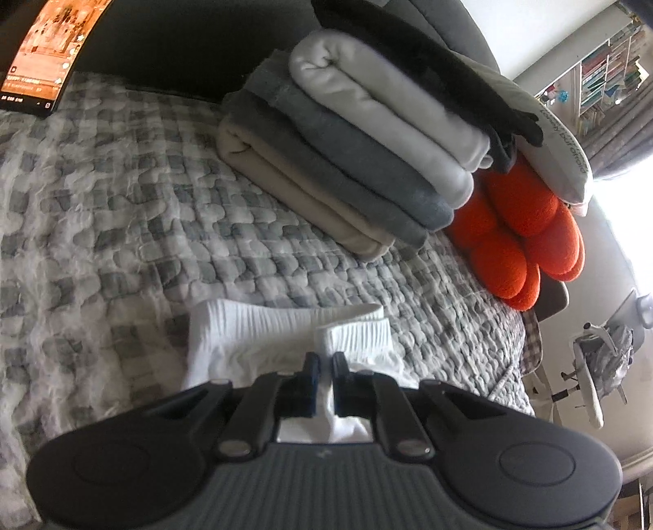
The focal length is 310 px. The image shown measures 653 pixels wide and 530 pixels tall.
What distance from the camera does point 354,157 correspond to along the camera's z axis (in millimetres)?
215

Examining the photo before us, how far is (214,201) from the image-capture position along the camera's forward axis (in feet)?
0.720

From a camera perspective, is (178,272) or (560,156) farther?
(560,156)

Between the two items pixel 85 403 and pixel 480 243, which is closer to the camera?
pixel 85 403

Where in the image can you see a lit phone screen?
(45,53)

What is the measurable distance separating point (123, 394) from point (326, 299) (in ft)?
0.539

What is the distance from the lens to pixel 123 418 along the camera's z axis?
64 millimetres

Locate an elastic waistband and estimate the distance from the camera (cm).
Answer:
(281, 322), 16.3 cm

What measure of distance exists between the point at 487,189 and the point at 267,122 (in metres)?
0.452

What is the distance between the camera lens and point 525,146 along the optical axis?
412 mm

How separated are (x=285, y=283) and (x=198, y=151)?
141 mm

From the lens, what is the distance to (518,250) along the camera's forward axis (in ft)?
1.570

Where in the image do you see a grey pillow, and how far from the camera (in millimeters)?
(550, 155), 367 millimeters

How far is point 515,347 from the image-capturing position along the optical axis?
0.529 meters

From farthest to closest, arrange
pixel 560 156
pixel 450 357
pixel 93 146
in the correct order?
1. pixel 560 156
2. pixel 450 357
3. pixel 93 146

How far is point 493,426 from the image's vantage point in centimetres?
6.4

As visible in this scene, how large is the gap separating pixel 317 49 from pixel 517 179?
445mm

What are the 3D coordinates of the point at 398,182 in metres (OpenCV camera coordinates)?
(0.059, -0.084, 0.228)

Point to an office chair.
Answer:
(603,367)

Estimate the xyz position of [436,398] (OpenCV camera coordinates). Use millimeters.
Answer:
(34, 33, 84)

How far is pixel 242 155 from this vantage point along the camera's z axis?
0.244 m
